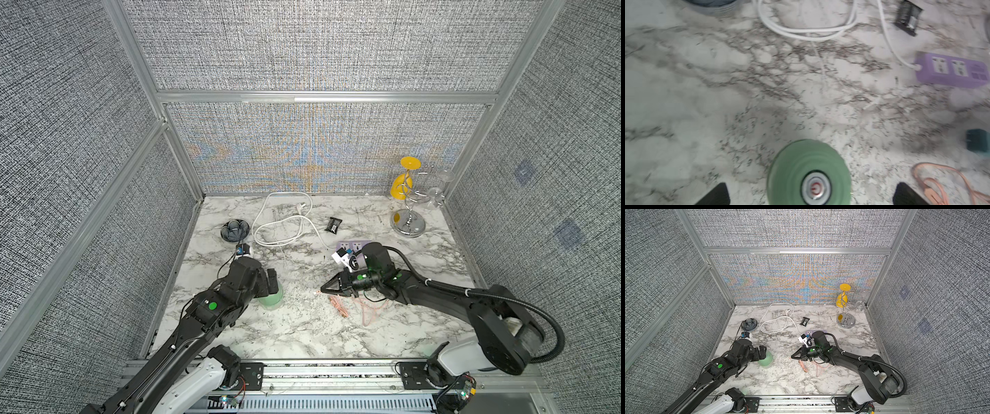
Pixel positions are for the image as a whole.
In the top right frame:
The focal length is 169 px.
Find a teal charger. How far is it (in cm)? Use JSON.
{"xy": [982, 144], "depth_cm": 31.0}
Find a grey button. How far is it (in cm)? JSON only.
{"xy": [815, 190], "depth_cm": 14.2}
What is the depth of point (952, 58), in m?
0.348
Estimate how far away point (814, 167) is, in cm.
14.7
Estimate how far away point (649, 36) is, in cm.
26.2
